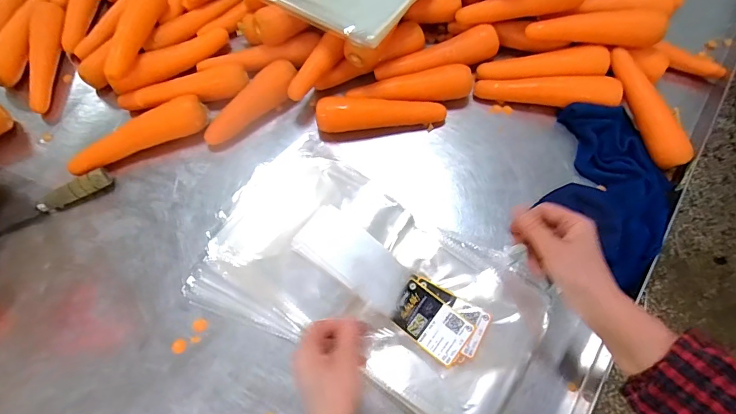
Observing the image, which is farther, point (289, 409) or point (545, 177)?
point (545, 177)

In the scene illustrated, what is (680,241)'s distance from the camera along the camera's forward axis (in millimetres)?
1582

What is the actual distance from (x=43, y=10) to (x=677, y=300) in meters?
1.942

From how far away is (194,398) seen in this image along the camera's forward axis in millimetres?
497

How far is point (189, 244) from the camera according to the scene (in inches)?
22.10

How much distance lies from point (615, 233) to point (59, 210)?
73.9 centimetres

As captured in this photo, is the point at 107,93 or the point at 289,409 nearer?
the point at 289,409

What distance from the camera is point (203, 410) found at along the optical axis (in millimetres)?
492

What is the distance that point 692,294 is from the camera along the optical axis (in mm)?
1513

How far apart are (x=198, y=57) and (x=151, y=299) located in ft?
1.208

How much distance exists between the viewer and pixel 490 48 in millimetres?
630

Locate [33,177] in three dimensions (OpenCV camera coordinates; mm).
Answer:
(-479, -43, 592)

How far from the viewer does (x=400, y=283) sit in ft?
1.680

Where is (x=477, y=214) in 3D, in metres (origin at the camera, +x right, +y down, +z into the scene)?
(0.149, 0.010, 0.562)

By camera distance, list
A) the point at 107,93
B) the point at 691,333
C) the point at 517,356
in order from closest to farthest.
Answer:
the point at 691,333, the point at 517,356, the point at 107,93

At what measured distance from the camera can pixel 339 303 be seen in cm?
48.9

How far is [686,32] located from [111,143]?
3.255 feet

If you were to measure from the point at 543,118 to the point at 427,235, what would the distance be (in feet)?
0.887

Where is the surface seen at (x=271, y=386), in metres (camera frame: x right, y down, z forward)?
(-0.116, 0.218, 0.501)

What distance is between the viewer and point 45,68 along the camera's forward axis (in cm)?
63.3

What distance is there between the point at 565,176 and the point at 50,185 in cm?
73.7

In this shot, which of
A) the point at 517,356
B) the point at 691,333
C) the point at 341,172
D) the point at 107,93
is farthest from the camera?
the point at 107,93
